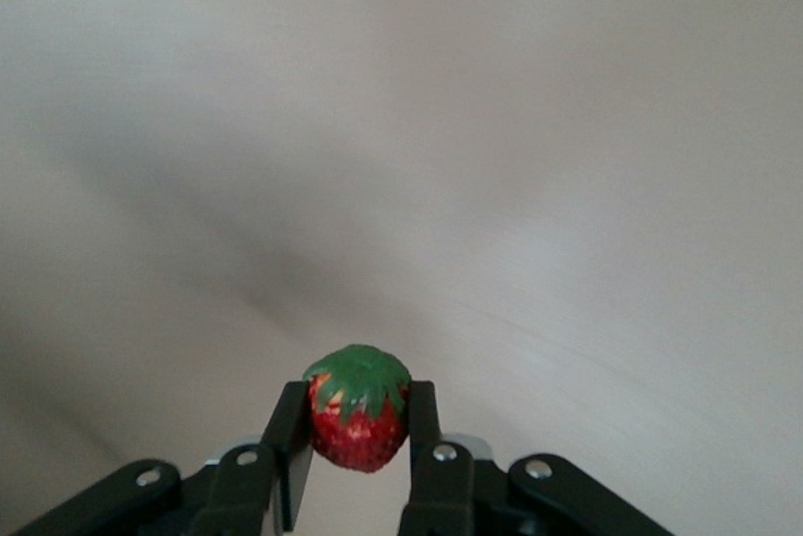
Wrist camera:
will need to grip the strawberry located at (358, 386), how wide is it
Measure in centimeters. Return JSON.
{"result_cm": 2.4}
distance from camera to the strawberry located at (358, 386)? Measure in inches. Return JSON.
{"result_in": 5.5}
